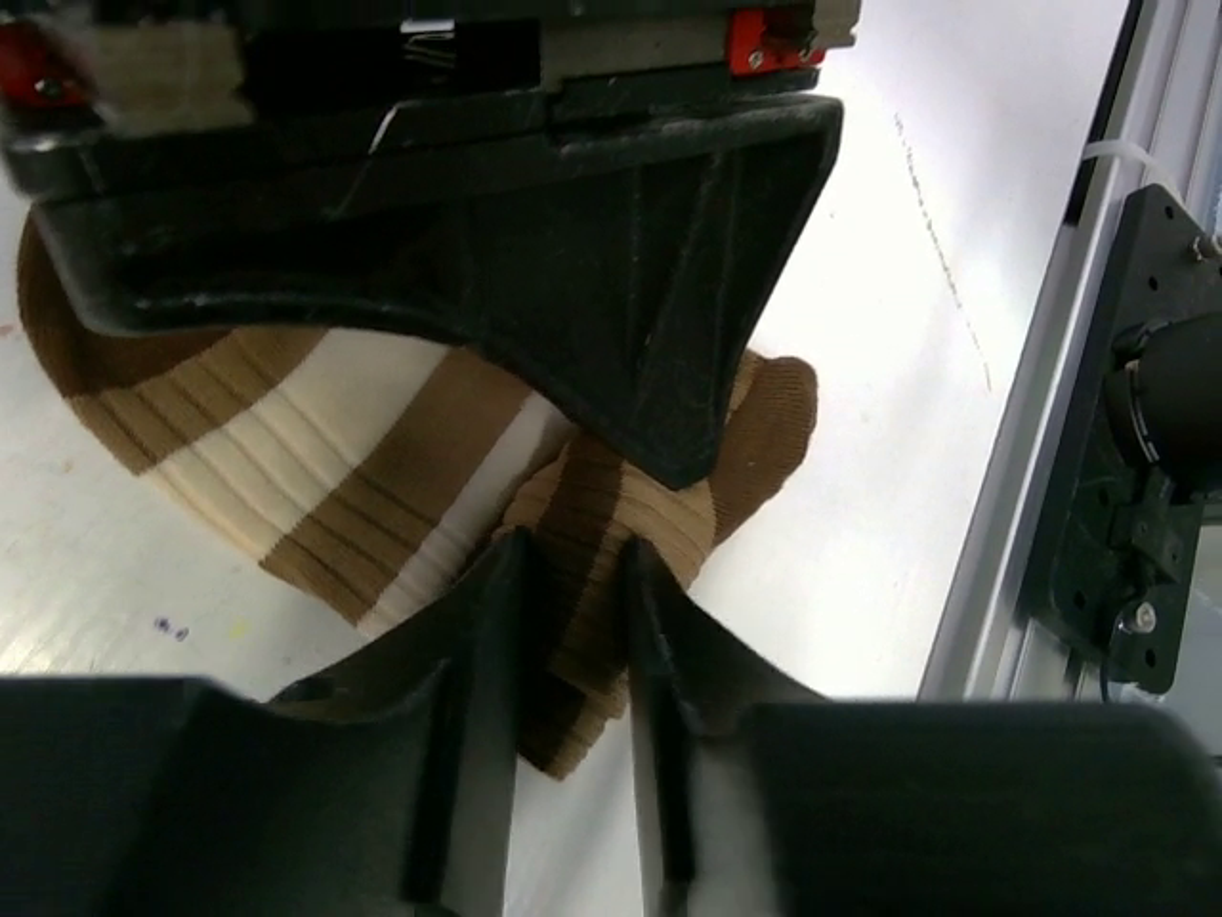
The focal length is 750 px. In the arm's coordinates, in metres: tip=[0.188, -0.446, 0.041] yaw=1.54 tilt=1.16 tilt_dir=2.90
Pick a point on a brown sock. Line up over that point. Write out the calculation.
Brown sock: pixel (587, 501)
Spot straight below the gripper: (578, 552)
Error right in the picture ≈ 0.001 m
Error up in the picture ≈ 0.009 m
Picture right, in the arm's axes = (cos(yaw), sin(yaw)) = (cos(1.54), sin(1.54)) = (0.031, 1.000)
Picture up, in the arm's axes = (-sin(yaw), cos(yaw)) = (-1.000, 0.031)
Move = error right × picture right + error up × picture up = 0.001 × (0.031, 1.000) + 0.009 × (-1.000, 0.031) = (-0.009, 0.001) m
Target = tip + move = (0.188, -0.446) + (-0.009, 0.001) = (0.179, -0.445) m
Distance to move = √((-0.009)² + 0.001²) = 0.009 m
Lined up already (within 0.02 m)? 0.009 < 0.02, so yes
